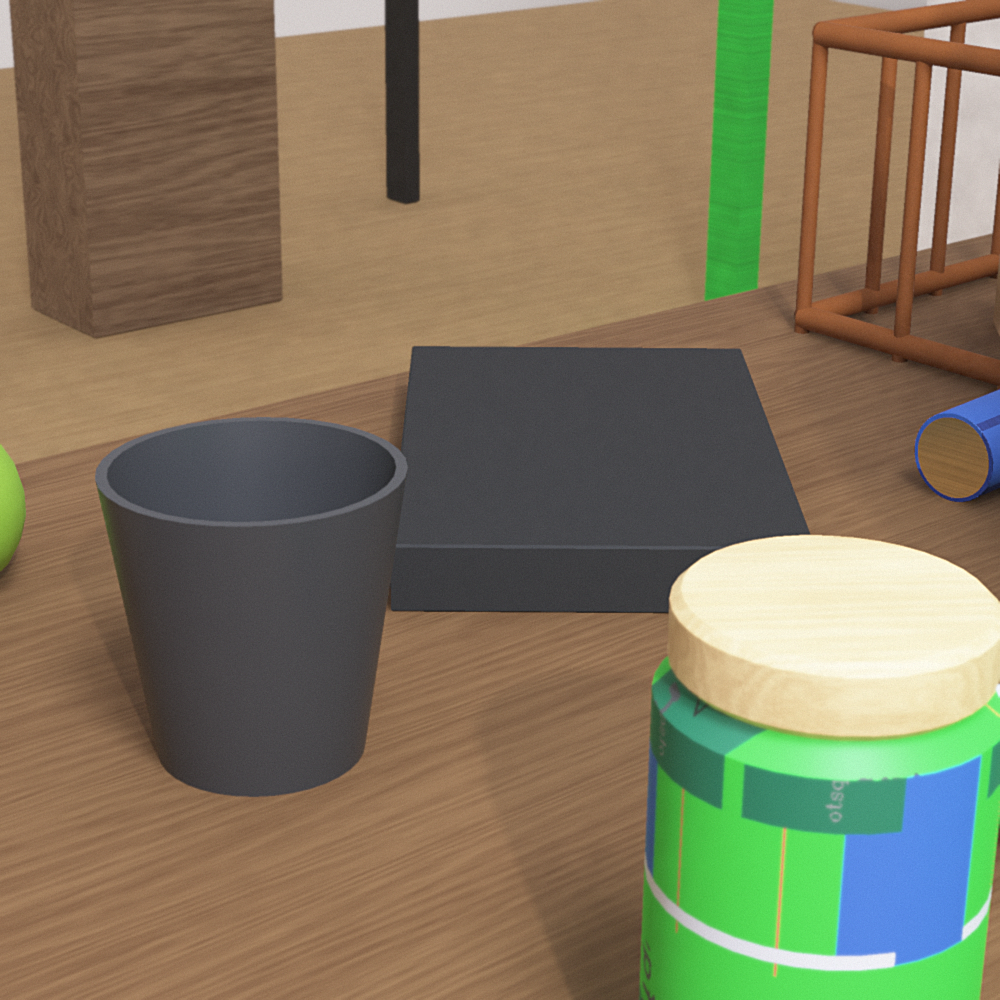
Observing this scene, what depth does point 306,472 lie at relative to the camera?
58.9 cm

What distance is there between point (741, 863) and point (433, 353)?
49.0 centimetres

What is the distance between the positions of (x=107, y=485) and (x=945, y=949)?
25.5 cm

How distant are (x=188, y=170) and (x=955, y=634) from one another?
285.7cm

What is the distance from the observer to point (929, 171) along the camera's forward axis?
1946 mm

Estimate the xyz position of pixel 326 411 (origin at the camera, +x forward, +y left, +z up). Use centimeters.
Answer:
(84.5, 6.9, 3.5)

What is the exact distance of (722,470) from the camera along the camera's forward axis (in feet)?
2.37

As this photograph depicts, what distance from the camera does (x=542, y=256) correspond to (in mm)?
3576

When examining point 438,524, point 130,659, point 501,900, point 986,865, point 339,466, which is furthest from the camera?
point 438,524

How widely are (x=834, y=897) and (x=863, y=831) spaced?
0.54 inches

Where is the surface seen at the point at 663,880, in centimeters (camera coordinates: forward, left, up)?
(39.0, -3.0, -7.0)

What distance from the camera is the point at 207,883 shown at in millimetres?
516

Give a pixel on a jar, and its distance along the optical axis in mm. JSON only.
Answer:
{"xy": [822, 777], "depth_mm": 360}

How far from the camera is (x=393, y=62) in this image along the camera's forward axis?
12.588 ft

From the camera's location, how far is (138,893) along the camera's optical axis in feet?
1.68

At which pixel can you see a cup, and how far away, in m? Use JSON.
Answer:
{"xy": [255, 596], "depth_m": 0.525}

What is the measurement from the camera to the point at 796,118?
185.33 inches

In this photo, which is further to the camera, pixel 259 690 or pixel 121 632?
pixel 121 632

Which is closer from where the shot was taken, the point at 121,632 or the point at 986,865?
the point at 986,865
